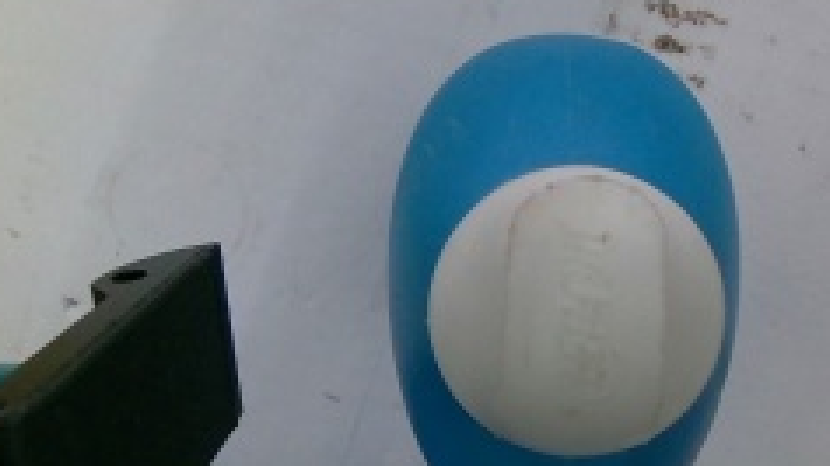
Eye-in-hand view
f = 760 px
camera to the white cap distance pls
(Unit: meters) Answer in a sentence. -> The camera depth at the white cap is 0.073 m.
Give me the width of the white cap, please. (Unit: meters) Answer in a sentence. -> A gripper closing on the white cap needs an opening of about 0.032 m.
